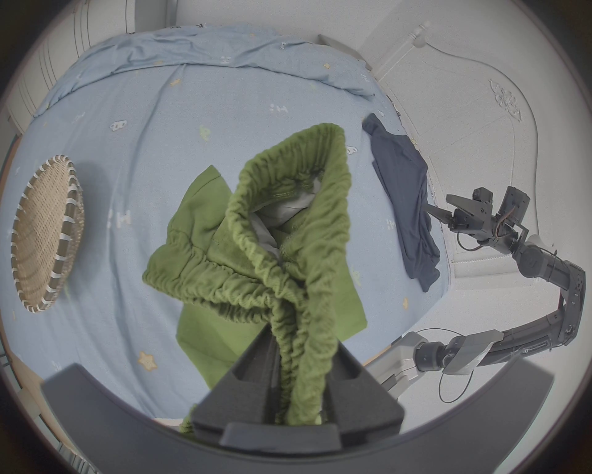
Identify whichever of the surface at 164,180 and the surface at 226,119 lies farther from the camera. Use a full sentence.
Of the pair the surface at 164,180 and the surface at 226,119, the one farther out is the surface at 226,119.
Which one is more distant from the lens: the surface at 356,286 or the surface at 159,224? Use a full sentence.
Given the surface at 356,286 and the surface at 159,224, the farther one from the lens is the surface at 356,286.
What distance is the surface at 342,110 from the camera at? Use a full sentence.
From where the picture was taken, the surface at 342,110 is about 45.5 centimetres away.
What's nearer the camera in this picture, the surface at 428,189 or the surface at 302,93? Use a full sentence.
Between the surface at 428,189 and the surface at 302,93, the one that comes first in depth is the surface at 302,93.
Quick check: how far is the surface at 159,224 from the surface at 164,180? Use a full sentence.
Between the surface at 159,224 and the surface at 164,180, the distance is 8.1 centimetres.
